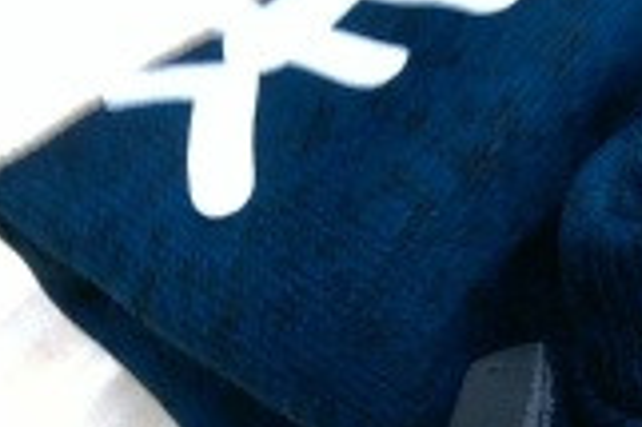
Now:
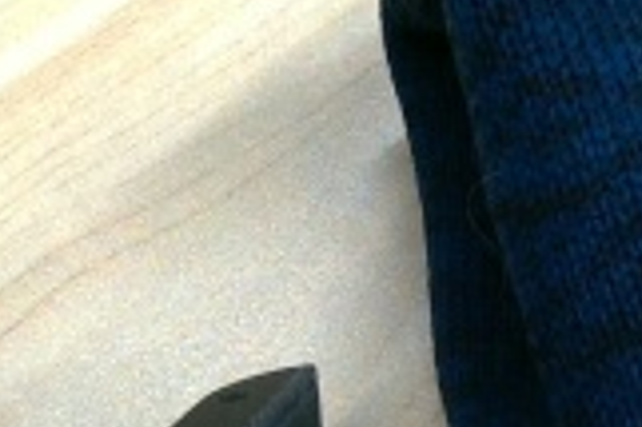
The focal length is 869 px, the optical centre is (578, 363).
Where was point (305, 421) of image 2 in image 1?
on the gripper
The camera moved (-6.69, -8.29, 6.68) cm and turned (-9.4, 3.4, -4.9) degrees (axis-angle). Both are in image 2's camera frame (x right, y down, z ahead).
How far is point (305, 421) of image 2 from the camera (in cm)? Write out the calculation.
Same point in image 1: it moves with the camera, so can't triangulate
Depth by eye ≈ 8.4 cm
